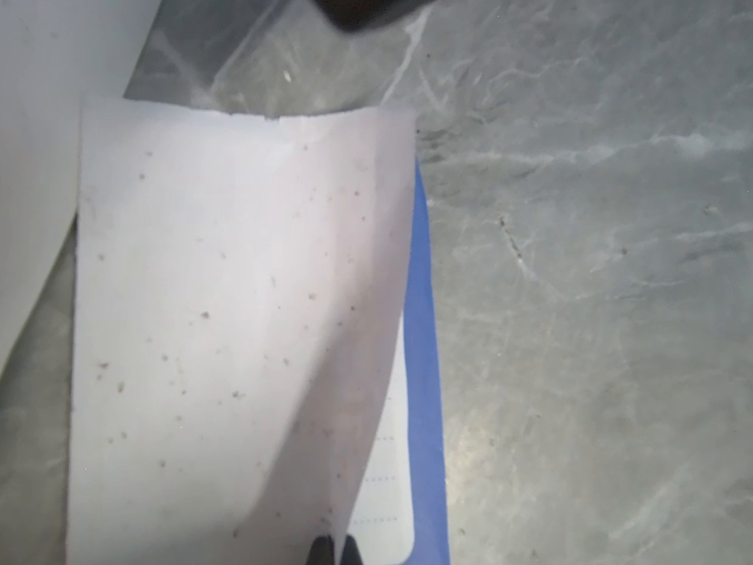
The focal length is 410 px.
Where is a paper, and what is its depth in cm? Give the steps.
Position in the image: (242, 245)
Edge pixels: (73, 397), (382, 408)
Size in pixels = sqrt((382 - 73)^2 + (408 - 397)^2) = 309 px
True size ≈ 7.1 cm
Distance from the camera = focal length * true size / size in pixels = 410 * 7.1 / 309 = 9.4 cm
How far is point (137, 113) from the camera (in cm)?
9.9
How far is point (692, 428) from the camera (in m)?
0.126
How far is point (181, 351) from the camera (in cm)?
9.4
